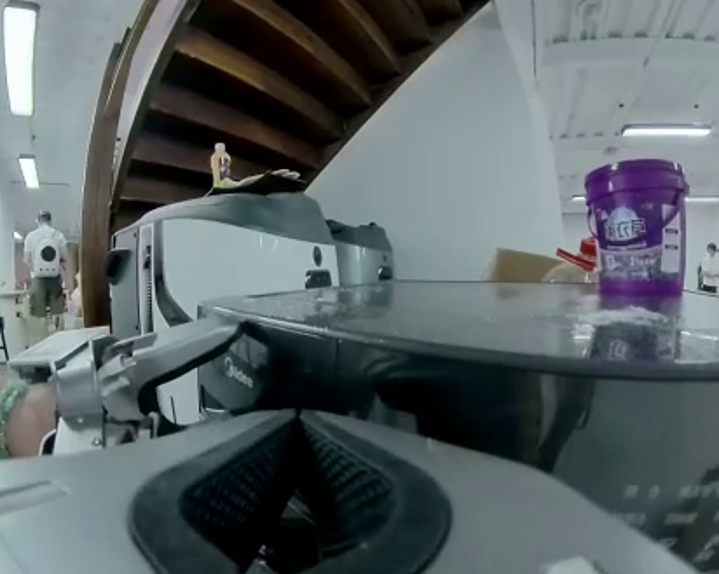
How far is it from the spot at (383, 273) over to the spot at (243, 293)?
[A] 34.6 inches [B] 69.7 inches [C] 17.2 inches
A
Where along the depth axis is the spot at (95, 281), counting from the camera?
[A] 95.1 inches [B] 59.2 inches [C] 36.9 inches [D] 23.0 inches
C
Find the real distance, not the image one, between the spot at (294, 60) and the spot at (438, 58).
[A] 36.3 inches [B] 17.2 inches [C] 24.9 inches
A
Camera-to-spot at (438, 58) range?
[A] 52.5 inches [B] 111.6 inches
A
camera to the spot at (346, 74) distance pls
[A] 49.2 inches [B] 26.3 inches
A
